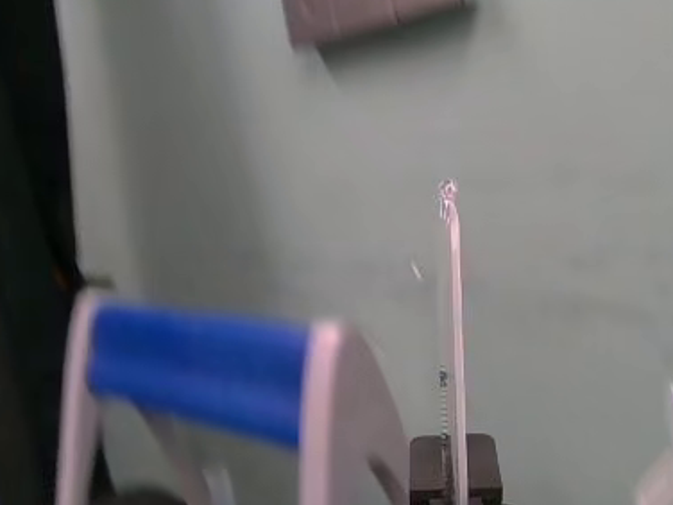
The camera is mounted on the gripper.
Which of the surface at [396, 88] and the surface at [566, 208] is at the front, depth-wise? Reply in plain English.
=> Between the surface at [396, 88] and the surface at [566, 208], the lens is nearest to the surface at [566, 208].
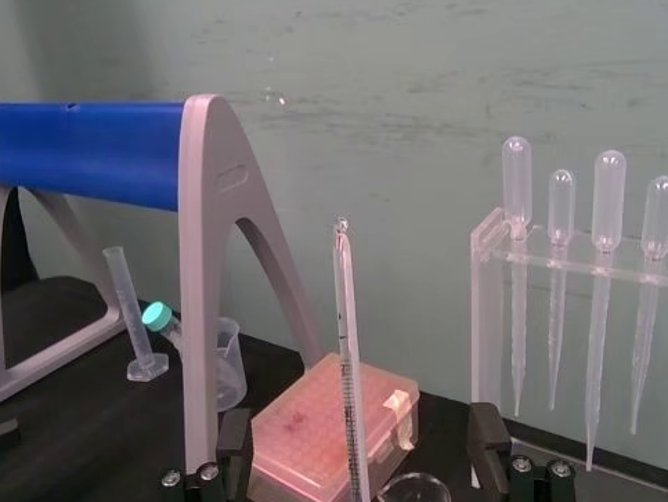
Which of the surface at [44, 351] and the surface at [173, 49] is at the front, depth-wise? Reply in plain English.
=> Between the surface at [44, 351] and the surface at [173, 49], the lens is nearest to the surface at [44, 351].
